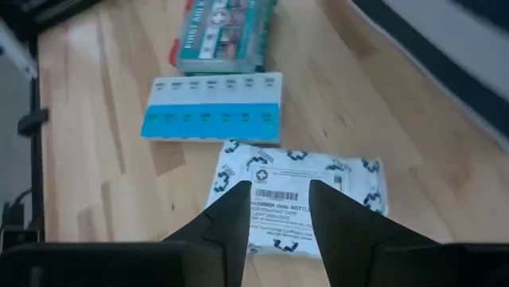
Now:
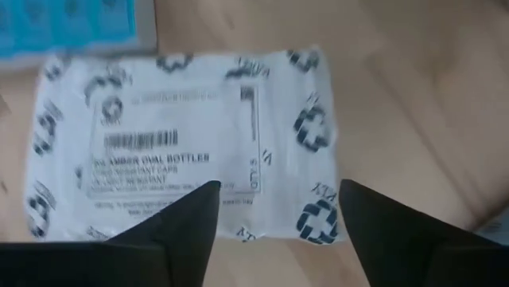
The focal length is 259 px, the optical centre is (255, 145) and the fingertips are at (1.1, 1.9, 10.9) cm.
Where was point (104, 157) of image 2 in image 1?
[255, 200]
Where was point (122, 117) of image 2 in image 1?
[266, 180]
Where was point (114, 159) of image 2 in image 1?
[261, 202]
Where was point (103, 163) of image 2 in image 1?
[254, 203]
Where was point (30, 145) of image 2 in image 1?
[212, 186]
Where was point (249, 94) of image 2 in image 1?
[339, 180]
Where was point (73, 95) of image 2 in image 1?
[240, 164]
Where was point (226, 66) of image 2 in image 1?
[326, 162]
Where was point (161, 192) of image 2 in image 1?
[286, 224]
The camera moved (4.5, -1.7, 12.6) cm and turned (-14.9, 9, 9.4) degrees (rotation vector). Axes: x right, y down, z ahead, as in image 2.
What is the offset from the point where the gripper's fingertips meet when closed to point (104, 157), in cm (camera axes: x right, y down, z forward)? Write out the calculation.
Match in image 1: (255, 200)
Lens distortion: small
With the camera's turn undone = (255, 200) rotated by (14.9, -9, -9.4) degrees = (218, 135)
Disparity in x = 218 - 104 = 114 px
Pixels from centre = 218 - 255 = -37 px
Depth = (focal length * move right - pixels from centre * move ahead) / disparity = (259 * 4.5 - (-37) * 12.6) / 114 = (1165.5 - (-466.2)) / 114 = 1631.7 / 114 = 14.3 cm
Right of the camera = (x - centre x) * depth / focal length = (104 - 255) * 14.3 / 259 = -8.3 cm
Down from the camera = (y - centre y) * depth / focal length = (157 - 145) * 14.3 / 259 = 0.7 cm
From the fingertips = (right, down, depth) - fingertips = (-8.3, 0.7, 14.3) - (1.1, 1.9, 10.9) = (-9.4, -1.2, 3.4) cm
If I closed now, would that point be between the fingertips? no
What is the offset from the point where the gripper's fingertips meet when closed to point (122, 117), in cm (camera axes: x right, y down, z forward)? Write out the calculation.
Match in image 1: (266, 180)
Lens distortion: small
With the camera's turn undone = (266, 180) rotated by (14.9, -9, -9.4) degrees = (225, 114)
Disparity in x = 225 - 122 = 103 px
Pixels from centre = 225 - 255 = -30 px
Depth = (focal length * move right - pixels from centre * move ahead) / disparity = (259 * 4.5 - (-30) * 12.6) / 103 = (1165.5 - (-378)) / 103 = 1543.5 / 103 = 15.0 cm
Right of the camera = (x - centre x) * depth / focal length = (122 - 255) * 15.0 / 259 = -7.7 cm
Down from the camera = (y - centre y) * depth / focal length = (117 - 145) * 15.0 / 259 = -1.6 cm
From the fingertips = (right, down, depth) - fingertips = (-7.7, -1.6, 15.0) - (1.1, 1.9, 10.9) = (-8.8, -3.5, 4.1) cm
If I closed now, would that point be between the fingertips? no
